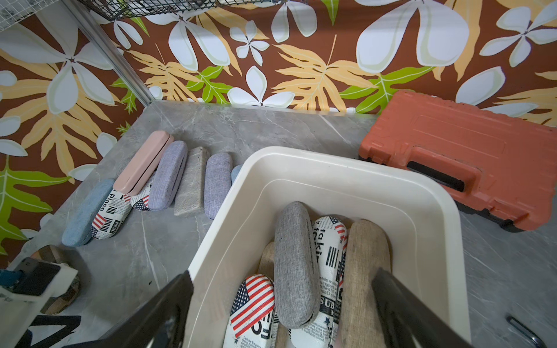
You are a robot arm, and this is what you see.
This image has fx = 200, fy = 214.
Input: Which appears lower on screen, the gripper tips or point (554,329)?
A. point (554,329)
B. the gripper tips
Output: A. point (554,329)
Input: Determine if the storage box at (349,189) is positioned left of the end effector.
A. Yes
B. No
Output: B. No
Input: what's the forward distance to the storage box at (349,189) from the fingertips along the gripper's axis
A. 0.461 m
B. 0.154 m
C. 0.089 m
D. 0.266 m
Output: B. 0.154 m
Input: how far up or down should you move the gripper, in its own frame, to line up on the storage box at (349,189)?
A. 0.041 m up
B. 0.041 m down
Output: B. 0.041 m down
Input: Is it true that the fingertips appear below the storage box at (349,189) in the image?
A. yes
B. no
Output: A. yes
